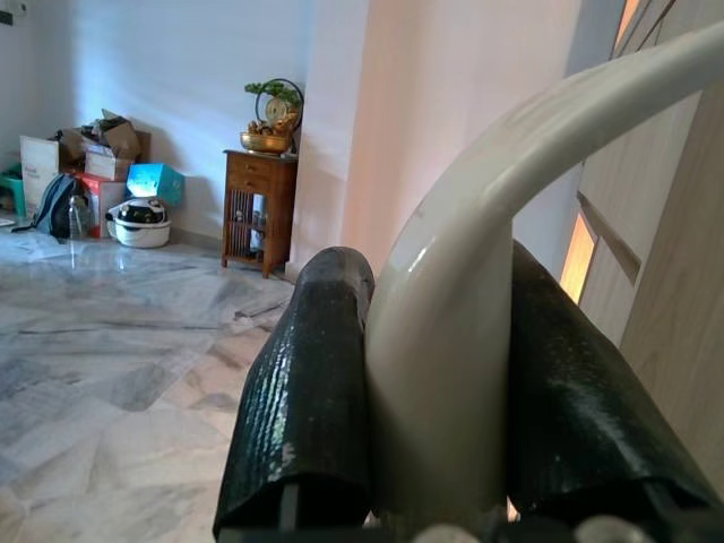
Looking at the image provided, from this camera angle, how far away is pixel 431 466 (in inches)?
2.42

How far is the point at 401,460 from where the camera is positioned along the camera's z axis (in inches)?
2.46

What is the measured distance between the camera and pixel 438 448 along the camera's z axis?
6.1cm

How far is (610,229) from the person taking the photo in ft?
3.040

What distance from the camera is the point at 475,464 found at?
0.202 feet

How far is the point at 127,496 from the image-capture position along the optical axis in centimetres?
99.6

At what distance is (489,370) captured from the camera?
6.0 centimetres

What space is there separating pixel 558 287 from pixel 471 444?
2.8 centimetres

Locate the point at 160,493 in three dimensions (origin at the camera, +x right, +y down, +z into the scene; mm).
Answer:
(-438, 508, 1010)

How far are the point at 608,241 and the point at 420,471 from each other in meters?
1.014

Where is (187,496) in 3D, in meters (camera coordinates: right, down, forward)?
(-0.380, 0.516, 1.015)

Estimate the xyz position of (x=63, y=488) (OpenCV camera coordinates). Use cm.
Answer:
(-64.0, 48.7, 99.5)

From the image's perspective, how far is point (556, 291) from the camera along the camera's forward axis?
0.070 metres

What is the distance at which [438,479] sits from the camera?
62 mm
